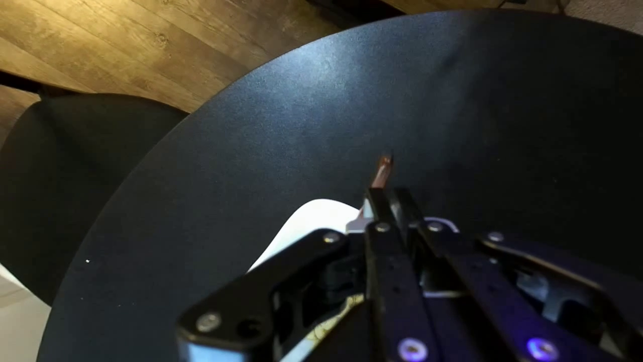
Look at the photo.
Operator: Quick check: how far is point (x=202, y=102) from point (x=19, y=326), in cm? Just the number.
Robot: 80.9
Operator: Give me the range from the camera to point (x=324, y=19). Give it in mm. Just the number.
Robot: 1143
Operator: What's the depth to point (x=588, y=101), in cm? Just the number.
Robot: 40.8
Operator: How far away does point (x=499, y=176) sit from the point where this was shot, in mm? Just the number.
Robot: 411
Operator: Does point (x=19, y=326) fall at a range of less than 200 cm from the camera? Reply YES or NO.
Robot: YES
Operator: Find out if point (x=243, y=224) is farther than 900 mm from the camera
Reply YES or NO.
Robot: NO
